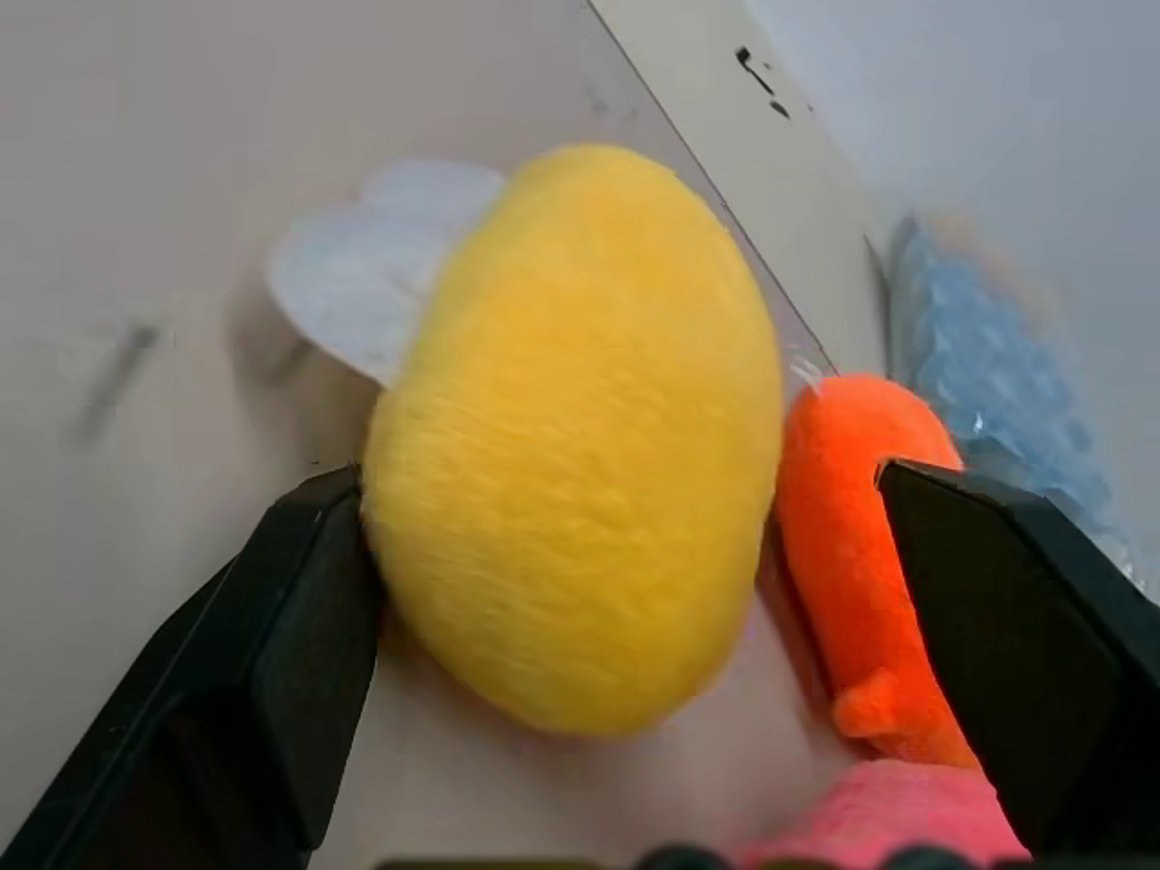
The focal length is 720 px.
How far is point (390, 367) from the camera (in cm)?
8.4
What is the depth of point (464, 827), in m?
0.091
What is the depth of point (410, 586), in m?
0.081
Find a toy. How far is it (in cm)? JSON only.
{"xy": [571, 437], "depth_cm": 8.2}
